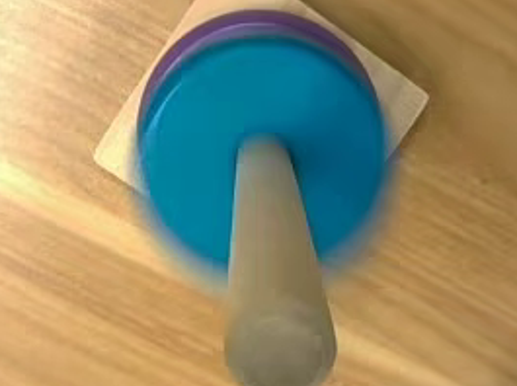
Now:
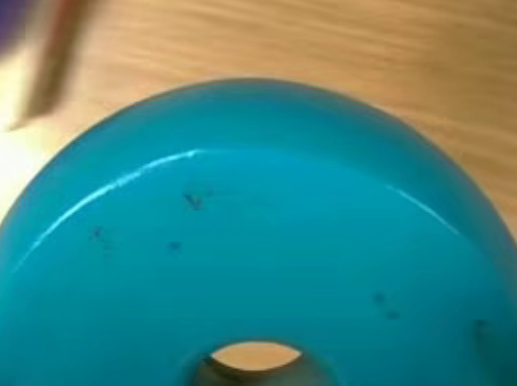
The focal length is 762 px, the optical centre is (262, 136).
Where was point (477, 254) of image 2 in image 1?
moved
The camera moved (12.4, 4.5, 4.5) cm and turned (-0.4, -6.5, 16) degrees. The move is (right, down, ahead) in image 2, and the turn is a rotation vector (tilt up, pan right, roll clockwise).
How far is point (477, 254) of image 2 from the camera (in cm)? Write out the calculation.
Same point in image 1: it moved, so can't triangulate
Depth ≈ 7.2 cm
